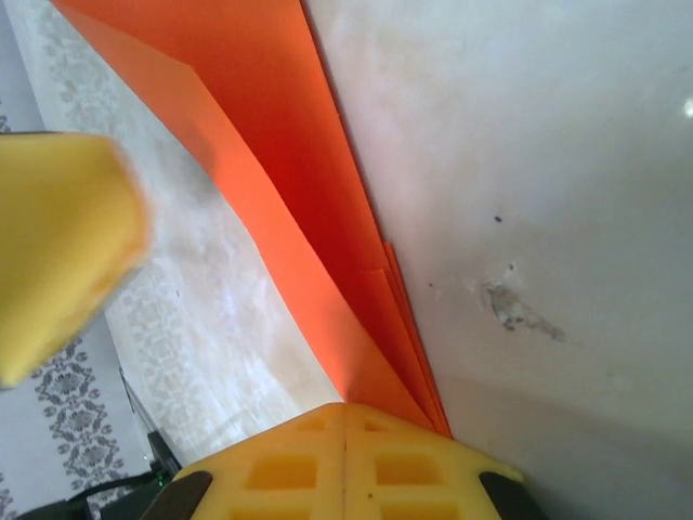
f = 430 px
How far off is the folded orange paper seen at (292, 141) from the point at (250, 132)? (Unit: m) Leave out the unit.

0.010

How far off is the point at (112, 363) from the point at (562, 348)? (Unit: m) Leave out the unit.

0.692

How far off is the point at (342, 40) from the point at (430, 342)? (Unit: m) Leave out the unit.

0.053

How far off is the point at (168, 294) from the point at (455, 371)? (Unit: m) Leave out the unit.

0.186

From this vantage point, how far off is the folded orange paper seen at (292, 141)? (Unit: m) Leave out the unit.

0.078

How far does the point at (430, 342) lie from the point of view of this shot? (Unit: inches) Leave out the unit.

2.9

